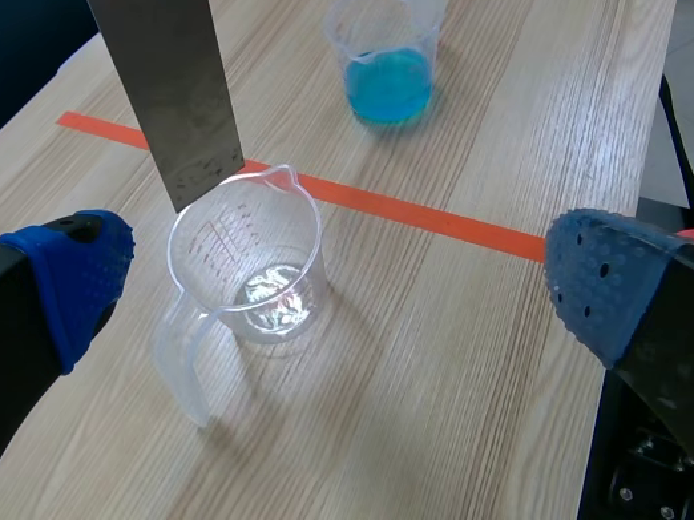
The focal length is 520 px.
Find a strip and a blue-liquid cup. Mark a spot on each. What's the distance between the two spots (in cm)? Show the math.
Strip: pixel (446, 224), depth ≈ 38.3 cm
Blue-liquid cup: pixel (383, 24), depth ≈ 46.4 cm
Offset in the image plane ≈ 17.9 cm
Depth offset = 46.4 - 38.3 = 8.1 cm
Total distance = √(offset in the image plane² + depth offset²) = √(17.9² + 8.1²) = 19.6 cm
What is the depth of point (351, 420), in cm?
31.6
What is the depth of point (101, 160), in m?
0.51
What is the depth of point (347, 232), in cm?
39.7
